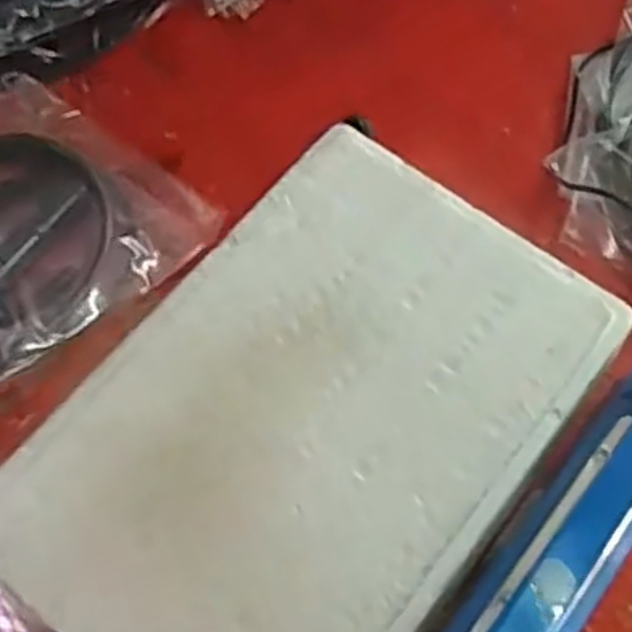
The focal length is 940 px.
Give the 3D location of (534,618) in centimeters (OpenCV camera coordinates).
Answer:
(11.6, 15.9, 50.1)

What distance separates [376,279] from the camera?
69.4 centimetres

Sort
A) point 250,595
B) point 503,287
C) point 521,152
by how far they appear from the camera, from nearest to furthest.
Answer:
point 250,595
point 503,287
point 521,152

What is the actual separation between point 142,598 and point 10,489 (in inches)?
4.53

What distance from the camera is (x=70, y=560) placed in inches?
24.74

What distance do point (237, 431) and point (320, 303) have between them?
0.11 m

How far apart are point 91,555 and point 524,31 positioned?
0.58 metres

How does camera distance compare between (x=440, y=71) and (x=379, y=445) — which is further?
(x=440, y=71)

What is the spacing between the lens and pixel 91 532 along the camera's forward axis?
0.63m

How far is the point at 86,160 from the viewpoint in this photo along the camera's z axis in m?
0.80

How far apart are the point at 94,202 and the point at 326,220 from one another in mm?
199

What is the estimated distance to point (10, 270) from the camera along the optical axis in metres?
0.73

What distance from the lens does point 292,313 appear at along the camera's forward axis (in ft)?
2.24

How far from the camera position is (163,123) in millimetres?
816

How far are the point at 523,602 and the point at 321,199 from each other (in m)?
0.34

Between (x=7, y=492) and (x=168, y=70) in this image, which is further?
(x=168, y=70)

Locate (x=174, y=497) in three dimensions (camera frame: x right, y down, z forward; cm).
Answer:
(-9.1, 11.8, 63.5)

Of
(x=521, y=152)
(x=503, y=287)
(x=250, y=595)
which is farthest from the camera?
(x=521, y=152)

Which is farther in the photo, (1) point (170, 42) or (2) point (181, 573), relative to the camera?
(1) point (170, 42)

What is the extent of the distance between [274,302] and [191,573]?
0.19m

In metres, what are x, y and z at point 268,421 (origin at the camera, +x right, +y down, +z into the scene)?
(-0.031, 0.071, 0.649)

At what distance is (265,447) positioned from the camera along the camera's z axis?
25.22 inches

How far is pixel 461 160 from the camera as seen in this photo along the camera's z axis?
799 millimetres
